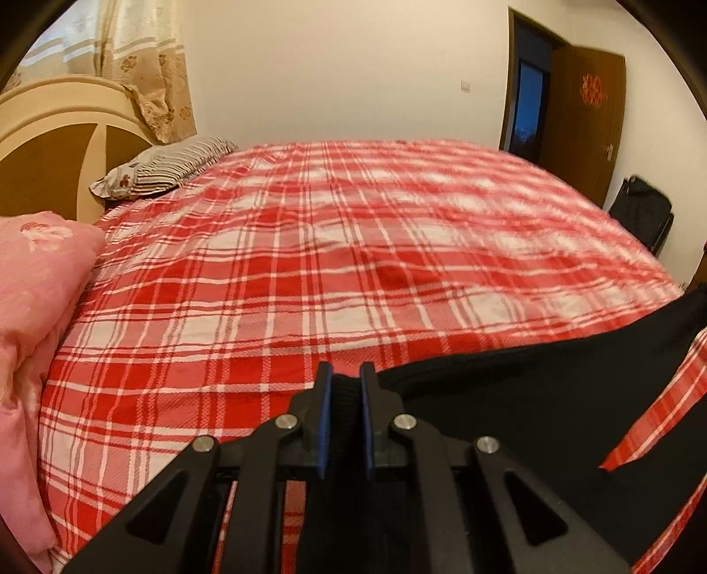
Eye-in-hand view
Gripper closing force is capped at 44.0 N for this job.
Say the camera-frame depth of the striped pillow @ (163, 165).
It's about 57.8 centimeters away.

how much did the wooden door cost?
I can't tell the door's price from a photo.

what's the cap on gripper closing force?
44.0 N

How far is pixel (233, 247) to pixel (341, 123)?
I get 158.9 centimeters.

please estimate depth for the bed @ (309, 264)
31.4 centimeters.

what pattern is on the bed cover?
It has a red and white plaid pattern.

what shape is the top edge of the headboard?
Curved, like an arch

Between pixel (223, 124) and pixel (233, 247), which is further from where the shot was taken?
Pixel (223, 124) is further away.

